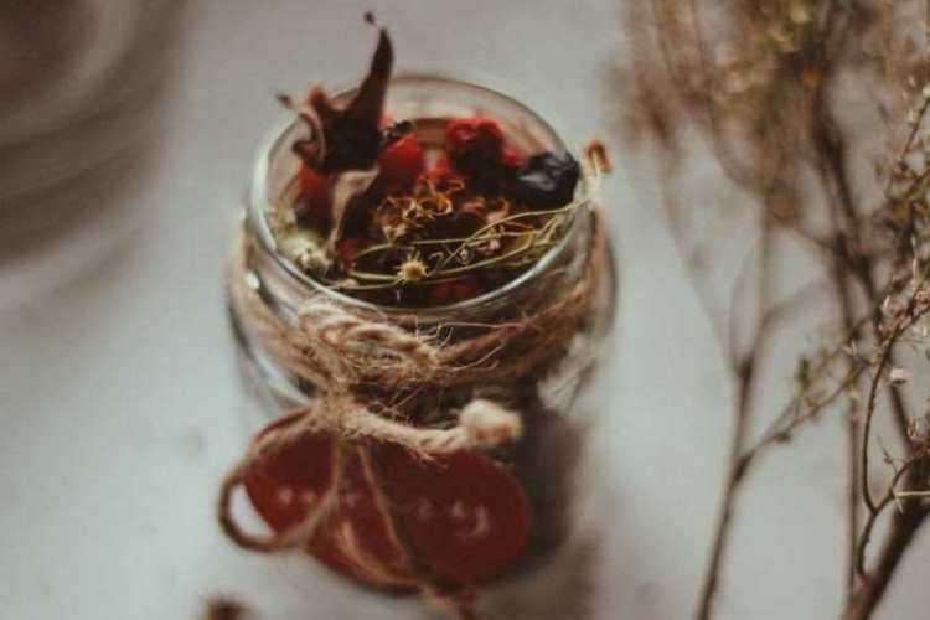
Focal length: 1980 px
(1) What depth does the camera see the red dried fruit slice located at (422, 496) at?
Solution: 39.0 cm.
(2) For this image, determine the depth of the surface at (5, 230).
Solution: 48.4 cm.
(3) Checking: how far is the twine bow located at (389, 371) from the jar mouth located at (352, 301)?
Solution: 1.4 cm.
